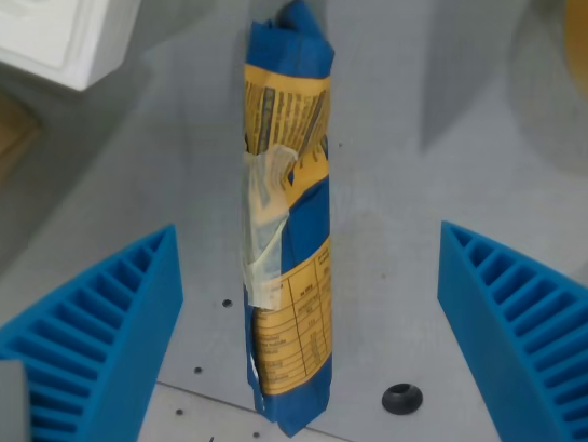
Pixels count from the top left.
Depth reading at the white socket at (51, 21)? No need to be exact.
~7 in.
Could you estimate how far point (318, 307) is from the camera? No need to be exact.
~9 in.
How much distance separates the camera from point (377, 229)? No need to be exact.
~10 in.
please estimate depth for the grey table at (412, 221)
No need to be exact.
~10 in.
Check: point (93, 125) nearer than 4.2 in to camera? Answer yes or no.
No.
